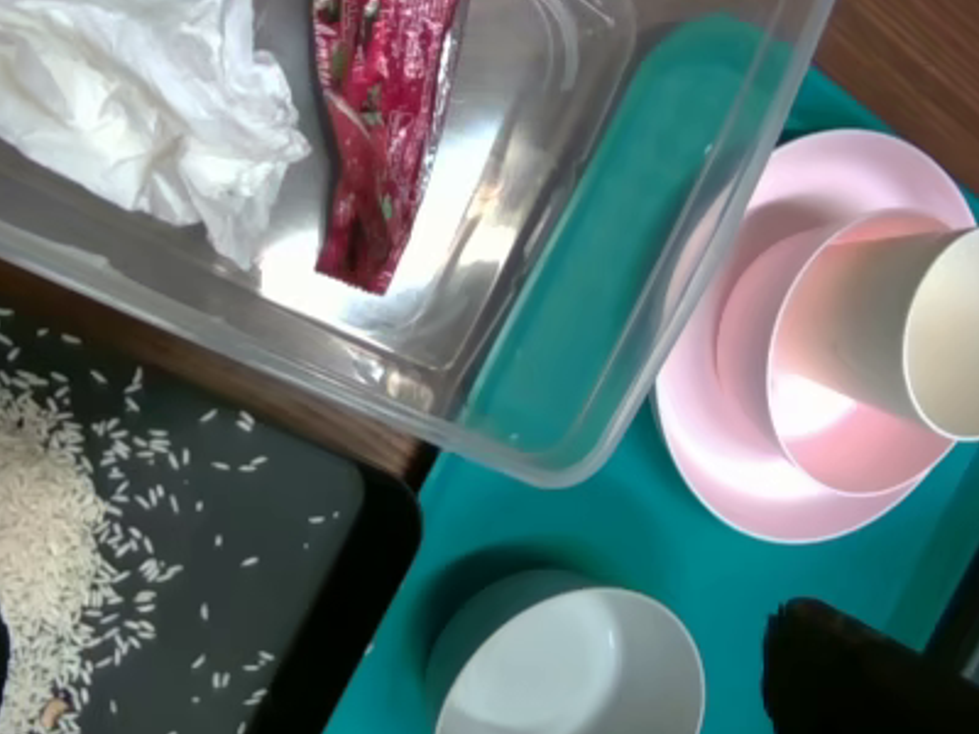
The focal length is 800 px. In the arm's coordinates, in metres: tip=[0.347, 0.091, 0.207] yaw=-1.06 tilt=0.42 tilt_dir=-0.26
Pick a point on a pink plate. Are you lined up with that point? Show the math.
Pink plate: pixel (840, 174)
Where the gripper would land: (221, 354)
Gap right in the image ≈ 0.269 m
Gap up in the image ≈ 0.071 m
Image right, in the arm's axes = (cos(yaw), sin(yaw)) = (cos(-1.06), sin(-1.06)) = (0.489, -0.872)
Image up, in the arm's axes = (-sin(yaw), cos(yaw)) = (0.872, 0.489)
Move = gap right × image right + gap up × image up = 0.269 × (0.489, -0.872) + 0.071 × (0.872, 0.489) = (0.193, -0.200) m
Goal = tip + move = (0.347, 0.091) + (0.193, -0.200) = (0.540, -0.109) m
Length of the move = √(0.193² + (-0.200)²) = 0.278 m
Lined up (within 0.02 m)? 0.278 ≥ 0.02, so no
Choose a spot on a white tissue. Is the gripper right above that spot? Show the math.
White tissue: pixel (62, 11)
Where the gripper would land: (221, 354)
Gap right in the image ≈ -0.046 m
Gap up in the image ≈ 0.110 m
Image right, in the arm's axes = (cos(yaw), sin(yaw)) = (cos(-1.06), sin(-1.06)) = (0.489, -0.872)
Image up, in the arm's axes = (-sin(yaw), cos(yaw)) = (0.872, 0.489)
Move = gap right × image right + gap up × image up = -0.046 × (0.489, -0.872) + 0.110 × (0.872, 0.489) = (0.073, 0.094) m
Goal = tip + move = (0.347, 0.091) + (0.073, 0.094) = (0.420, 0.185) m
Length of the move = √(0.073² + 0.094²) = 0.119 m
Lined up (within 0.02 m)? 0.119 ≥ 0.02, so no
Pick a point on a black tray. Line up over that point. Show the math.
Black tray: pixel (302, 605)
Where the gripper would land: (221, 354)
Gap right in the image ≈ 0.030 m
Gap up in the image ≈ -0.106 m
Image right, in the arm's axes = (cos(yaw), sin(yaw)) = (cos(-1.06), sin(-1.06)) = (0.489, -0.872)
Image up, in the arm's axes = (-sin(yaw), cos(yaw)) = (0.872, 0.489)
Move = gap right × image right + gap up × image up = 0.030 × (0.489, -0.872) + (-0.106) × (0.872, 0.489) = (-0.078, -0.078) m
Goal = tip + move = (0.347, 0.091) + (-0.078, -0.078) = (0.269, 0.013) m
Length of the move = √((-0.078)² + (-0.078)²) = 0.110 m
Lined up already (within 0.02 m)? 0.110 ≥ 0.02, so no
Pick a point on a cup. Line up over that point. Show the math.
Cup: pixel (921, 329)
Where the gripper would land: (221, 354)
Gap right in the image ≈ 0.247 m
Gap up in the image ≈ 0.012 m
Image right, in the arm's axes = (cos(yaw), sin(yaw)) = (cos(-1.06), sin(-1.06)) = (0.489, -0.872)
Image up, in the arm's axes = (-sin(yaw), cos(yaw)) = (0.872, 0.489)
Move = gap right × image right + gap up × image up = 0.247 × (0.489, -0.872) + 0.012 × (0.872, 0.489) = (0.131, -0.210) m
Goal = tip + move = (0.347, 0.091) + (0.131, -0.210) = (0.478, -0.119) m
Length of the move = √(0.131² + (-0.210)²) = 0.248 m
Lined up already (within 0.02 m)? 0.248 ≥ 0.02, so no
